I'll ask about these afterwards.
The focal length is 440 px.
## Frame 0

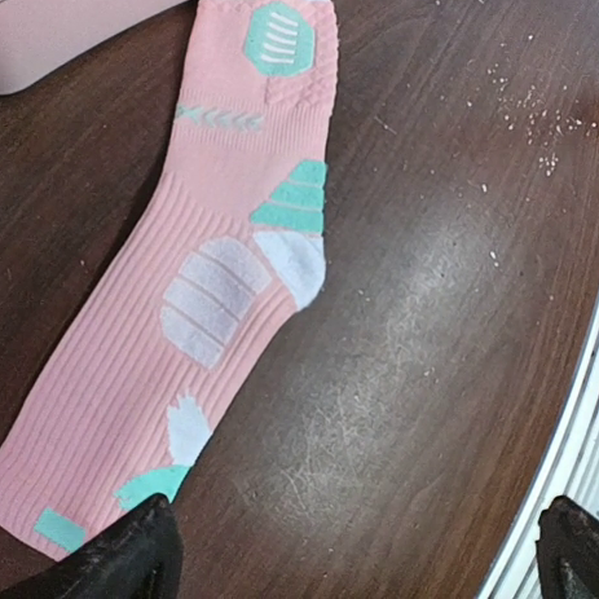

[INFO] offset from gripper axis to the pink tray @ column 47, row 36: Left 6 inches and up 6 inches
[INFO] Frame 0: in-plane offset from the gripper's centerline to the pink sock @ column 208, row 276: Left 3 inches and up 1 inch
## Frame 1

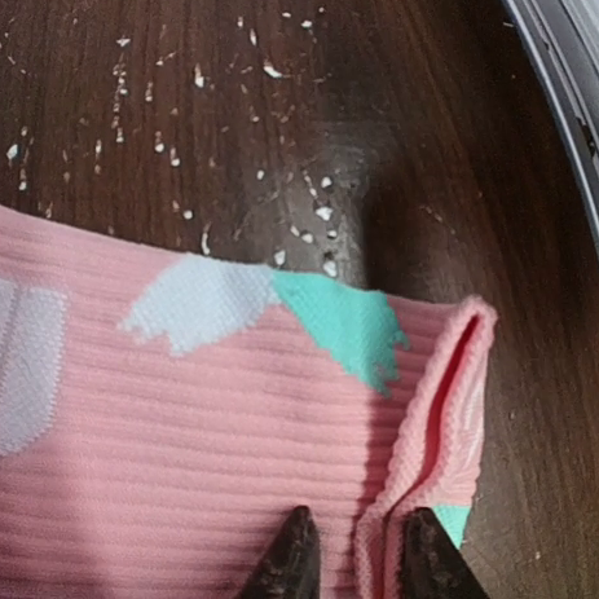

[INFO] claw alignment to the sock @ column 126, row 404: Left 2 inches and up 1 inch
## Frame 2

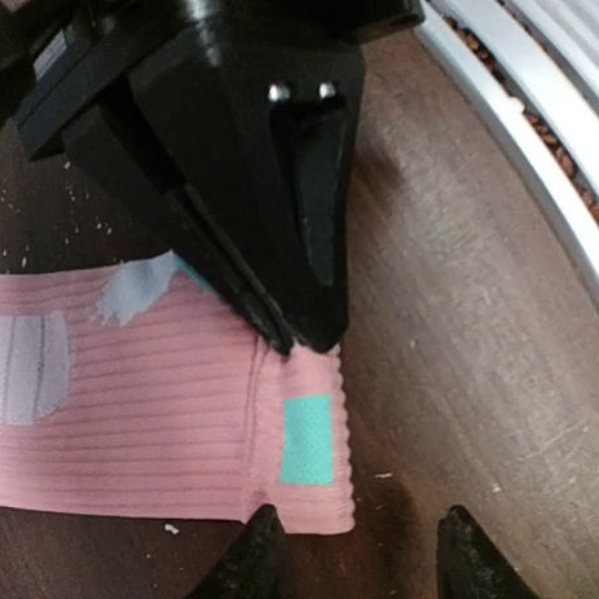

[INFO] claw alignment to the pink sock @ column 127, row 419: Left 3 inches and up 0 inches
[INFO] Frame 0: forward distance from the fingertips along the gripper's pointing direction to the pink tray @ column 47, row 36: 5 inches
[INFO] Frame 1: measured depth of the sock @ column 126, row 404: 3 inches
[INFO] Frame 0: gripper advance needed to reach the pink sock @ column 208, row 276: 5 inches
